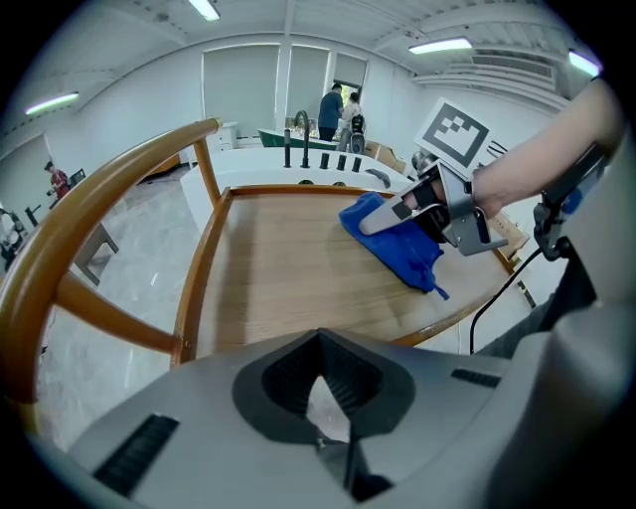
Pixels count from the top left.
Between the point at (355, 297) and the point at (213, 323), the one closer to the camera is the point at (213, 323).
Between the cloth seen at (397, 249) and the point at (405, 154), the one closer to the camera is the cloth seen at (397, 249).
Between the point at (181, 315) and the point at (367, 228), the one closer to the camera is the point at (181, 315).
Between the point at (394, 278) and the point at (228, 176), the one closer to the camera is the point at (394, 278).
The cloth seen at (397, 249) and the point at (213, 323) sit about 22.5 cm from each other.
